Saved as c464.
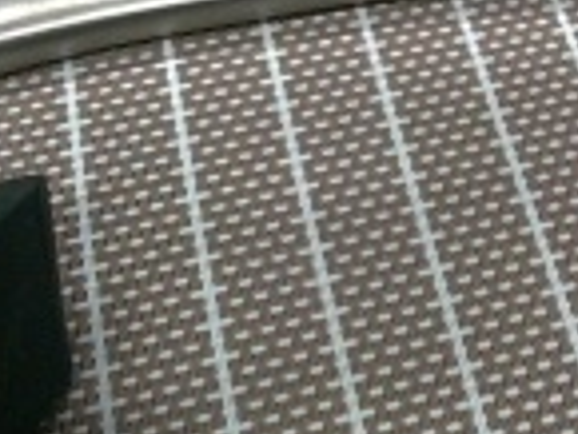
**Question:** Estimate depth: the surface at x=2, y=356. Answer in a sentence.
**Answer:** The depth is 77 millimetres.

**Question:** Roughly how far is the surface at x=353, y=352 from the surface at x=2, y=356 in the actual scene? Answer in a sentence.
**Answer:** I get 36 millimetres.

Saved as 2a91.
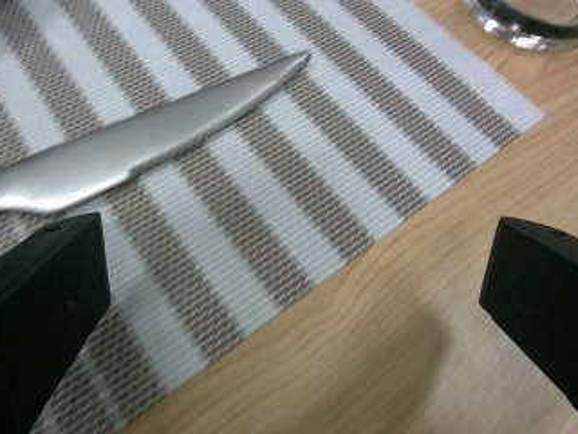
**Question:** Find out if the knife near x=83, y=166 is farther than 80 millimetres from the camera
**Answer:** yep

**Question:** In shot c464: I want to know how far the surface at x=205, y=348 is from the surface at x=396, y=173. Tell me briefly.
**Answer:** About 30 millimetres, straight-line.

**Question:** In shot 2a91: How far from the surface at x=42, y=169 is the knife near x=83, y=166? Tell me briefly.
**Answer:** Roughly 11 millimetres in a straight line.

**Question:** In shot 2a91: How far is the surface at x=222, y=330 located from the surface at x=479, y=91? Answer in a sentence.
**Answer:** The distance is about 122 millimetres.

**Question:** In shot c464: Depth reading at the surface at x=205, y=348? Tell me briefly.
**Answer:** 97 millimetres, roughly.

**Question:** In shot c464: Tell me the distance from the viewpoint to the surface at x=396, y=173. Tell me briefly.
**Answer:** About 102 millimetres from the camera.

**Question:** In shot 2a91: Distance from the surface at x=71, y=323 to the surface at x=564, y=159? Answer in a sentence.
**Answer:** I'd say 155 millimetres.

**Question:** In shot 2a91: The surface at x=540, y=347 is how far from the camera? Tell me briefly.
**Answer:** Close to 77 millimetres.

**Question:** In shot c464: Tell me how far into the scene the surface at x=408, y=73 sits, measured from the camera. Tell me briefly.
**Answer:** About 107 millimetres.

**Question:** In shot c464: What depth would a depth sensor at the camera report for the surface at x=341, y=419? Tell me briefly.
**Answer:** Maybe 92 millimetres.

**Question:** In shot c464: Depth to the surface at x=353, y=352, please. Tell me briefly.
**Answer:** 95 millimetres, roughly.

